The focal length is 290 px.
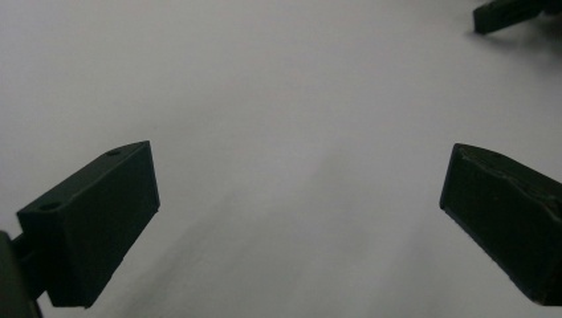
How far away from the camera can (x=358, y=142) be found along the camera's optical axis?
16.9cm

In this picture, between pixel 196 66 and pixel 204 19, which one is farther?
pixel 204 19

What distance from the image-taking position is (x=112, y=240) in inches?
2.73

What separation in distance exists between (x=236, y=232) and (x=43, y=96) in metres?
0.130

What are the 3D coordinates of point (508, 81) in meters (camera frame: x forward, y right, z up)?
(0.216, 0.172, 0.059)

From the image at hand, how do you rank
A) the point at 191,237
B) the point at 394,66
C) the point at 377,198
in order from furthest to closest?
the point at 394,66 → the point at 377,198 → the point at 191,237

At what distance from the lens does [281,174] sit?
15.1 centimetres

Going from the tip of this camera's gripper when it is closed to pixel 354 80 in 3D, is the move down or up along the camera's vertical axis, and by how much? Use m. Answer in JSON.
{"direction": "up", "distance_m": 0.055}

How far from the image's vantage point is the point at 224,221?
0.133 metres

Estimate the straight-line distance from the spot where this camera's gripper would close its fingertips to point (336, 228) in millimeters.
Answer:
46

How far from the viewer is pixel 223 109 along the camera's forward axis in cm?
16.8

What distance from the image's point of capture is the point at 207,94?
171 millimetres

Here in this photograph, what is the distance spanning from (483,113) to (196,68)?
19.3cm

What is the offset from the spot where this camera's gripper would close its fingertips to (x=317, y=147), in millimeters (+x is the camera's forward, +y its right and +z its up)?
(52, 11, 8)

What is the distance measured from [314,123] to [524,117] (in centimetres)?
15.2

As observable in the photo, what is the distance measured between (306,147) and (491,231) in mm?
102

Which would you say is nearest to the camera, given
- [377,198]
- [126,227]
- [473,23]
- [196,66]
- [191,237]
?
[126,227]

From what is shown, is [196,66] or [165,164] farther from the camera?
[196,66]

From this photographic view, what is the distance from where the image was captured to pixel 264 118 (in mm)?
169

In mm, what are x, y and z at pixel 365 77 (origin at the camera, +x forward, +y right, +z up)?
(195, 57, 55)

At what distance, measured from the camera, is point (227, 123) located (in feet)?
0.535

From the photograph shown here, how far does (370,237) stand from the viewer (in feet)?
0.458

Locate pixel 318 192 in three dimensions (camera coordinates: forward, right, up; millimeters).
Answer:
(149, 19, -17)

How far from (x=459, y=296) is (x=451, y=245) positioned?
0.077 ft

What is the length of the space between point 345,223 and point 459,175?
0.225 ft

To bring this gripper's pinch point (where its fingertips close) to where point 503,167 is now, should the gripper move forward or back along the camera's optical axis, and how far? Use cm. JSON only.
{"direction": "back", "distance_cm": 4.0}
